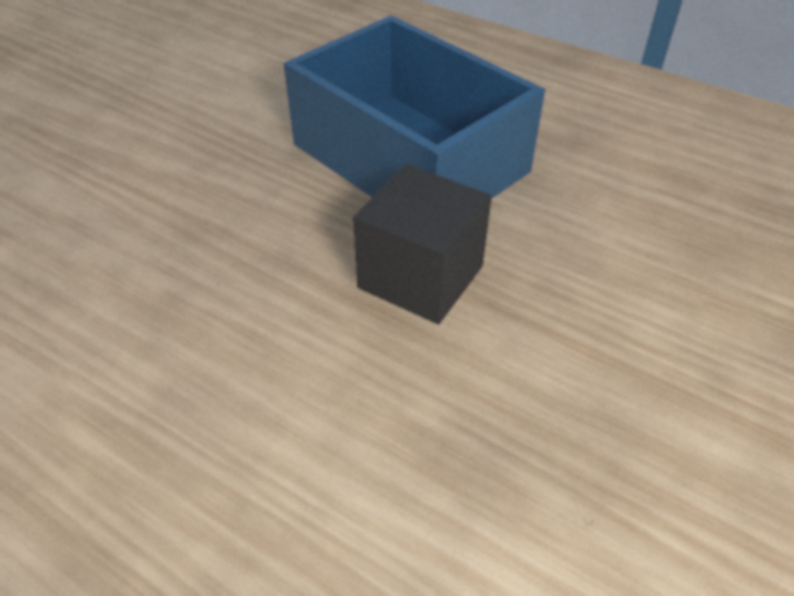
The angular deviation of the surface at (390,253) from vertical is 0°.
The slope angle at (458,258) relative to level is 90°.
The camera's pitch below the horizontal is 47°.
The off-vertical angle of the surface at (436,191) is 90°.
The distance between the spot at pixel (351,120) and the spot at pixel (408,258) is 11.9 centimeters.
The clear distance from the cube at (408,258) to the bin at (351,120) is 0.5 centimeters.
